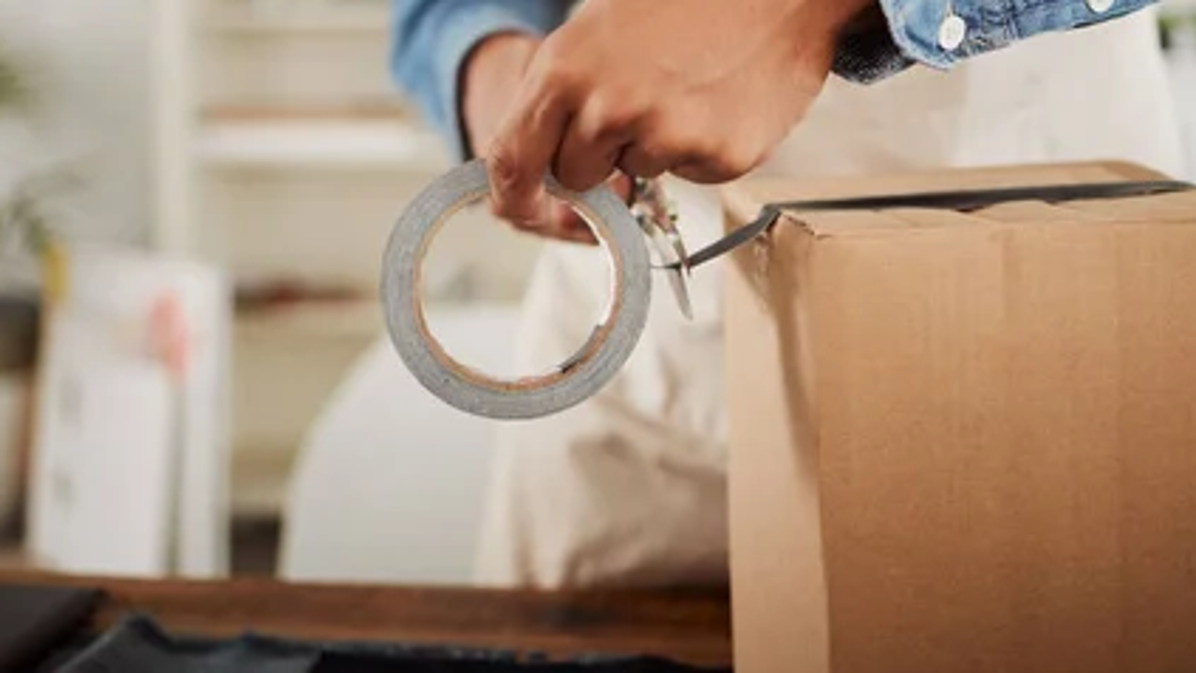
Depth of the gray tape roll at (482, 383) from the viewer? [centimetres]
91.0 cm

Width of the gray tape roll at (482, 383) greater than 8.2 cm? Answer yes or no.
Yes

